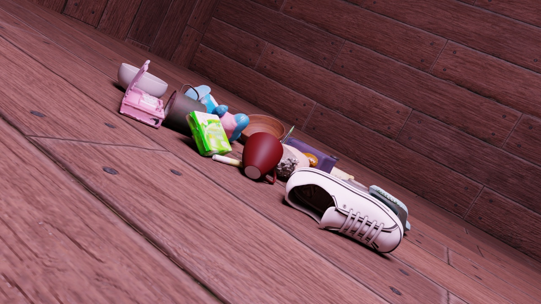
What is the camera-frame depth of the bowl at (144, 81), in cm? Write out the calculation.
Edges: (117, 72), (165, 91)
True span across the view: about 14.2 cm
Span in the image = sqrt((165 - 117)^2 + (91 - 72)^2) = 52 px
Focal length: about 390 px
Distance = focal length * true span / span in the image = 390 * 14.2 / 52 = 106.5 cm
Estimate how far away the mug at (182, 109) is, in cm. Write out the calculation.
Edges: (193, 87), (167, 126)
True span across the view: about 11.1 cm
Span in the image = sqrt((193 - 167)^2 + (126 - 87)^2) = 47 px
Distance = focal length * true span / span in the image = 390 * 11.1 / 47 = 92.1 cm
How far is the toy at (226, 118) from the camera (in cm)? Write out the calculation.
Edges: (189, 88), (237, 139)
True span across the view: about 18.8 cm
Span in the image = sqrt((237 - 189)^2 + (139 - 88)^2) = 70 px
Distance = focal length * true span / span in the image = 390 * 18.8 / 70 = 104.7 cm
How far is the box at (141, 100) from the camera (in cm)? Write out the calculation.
Edges: (148, 59), (148, 125)
True span across the view: about 15.2 cm
Span in the image = 125 - 59 = 66 px
Distance = focal length * true span / span in the image = 390 * 15.2 / 66 = 89.8 cm
